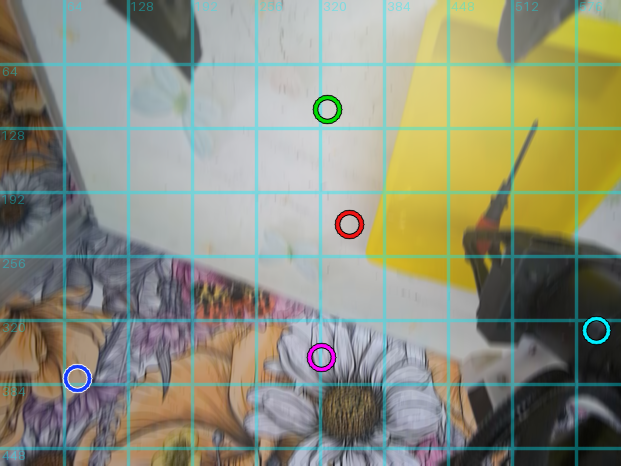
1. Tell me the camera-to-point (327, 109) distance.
I'd estimate 318 mm.
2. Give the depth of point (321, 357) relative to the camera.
I'd estimate 550 mm.
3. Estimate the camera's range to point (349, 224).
Roughly 413 mm from the viewpoint.
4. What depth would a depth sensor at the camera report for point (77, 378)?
471 mm, roughly.
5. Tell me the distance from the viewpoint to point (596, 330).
136 mm, roughly.
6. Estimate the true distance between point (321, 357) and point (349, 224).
Straight line: 260 mm.
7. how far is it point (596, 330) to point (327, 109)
Somewhere around 277 mm.
